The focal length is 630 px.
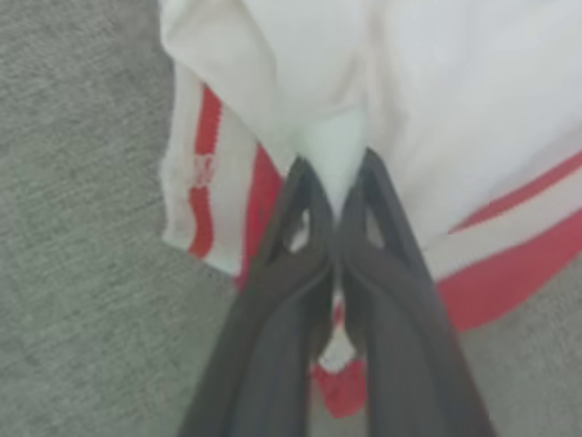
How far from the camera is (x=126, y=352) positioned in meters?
0.13

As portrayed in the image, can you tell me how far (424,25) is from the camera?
0.357ft

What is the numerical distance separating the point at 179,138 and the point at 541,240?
0.08m

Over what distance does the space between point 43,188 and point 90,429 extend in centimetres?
4.8

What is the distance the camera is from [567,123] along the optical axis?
0.384 feet

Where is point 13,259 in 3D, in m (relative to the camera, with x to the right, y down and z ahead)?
(-0.052, 0.007, 0.127)

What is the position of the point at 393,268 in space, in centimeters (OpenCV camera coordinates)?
(1.3, 0.6, 7.9)

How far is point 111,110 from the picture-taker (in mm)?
124

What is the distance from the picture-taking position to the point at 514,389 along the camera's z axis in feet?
0.49

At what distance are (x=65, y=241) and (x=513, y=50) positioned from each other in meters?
0.09

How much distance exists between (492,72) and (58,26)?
0.08 m

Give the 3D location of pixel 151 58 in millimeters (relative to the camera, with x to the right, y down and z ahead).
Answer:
(-27, -31, 124)

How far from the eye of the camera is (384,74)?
11.1 centimetres

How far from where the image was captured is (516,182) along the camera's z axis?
123mm

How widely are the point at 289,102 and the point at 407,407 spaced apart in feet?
0.20

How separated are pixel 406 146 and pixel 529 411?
0.262ft

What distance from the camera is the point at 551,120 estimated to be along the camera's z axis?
0.12 meters

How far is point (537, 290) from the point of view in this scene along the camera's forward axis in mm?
145
